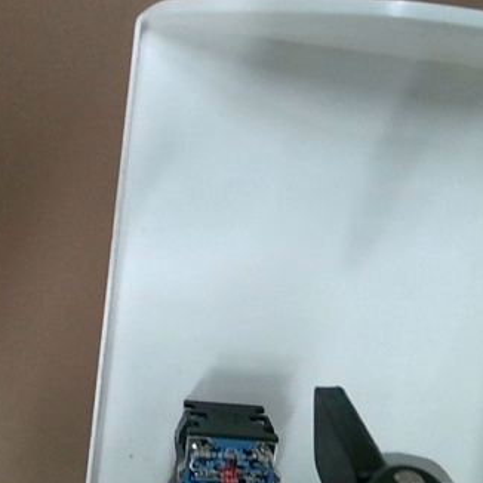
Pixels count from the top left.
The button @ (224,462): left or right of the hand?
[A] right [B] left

A

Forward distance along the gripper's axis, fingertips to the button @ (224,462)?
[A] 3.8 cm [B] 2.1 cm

A

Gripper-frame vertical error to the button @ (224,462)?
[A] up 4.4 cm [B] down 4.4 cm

B

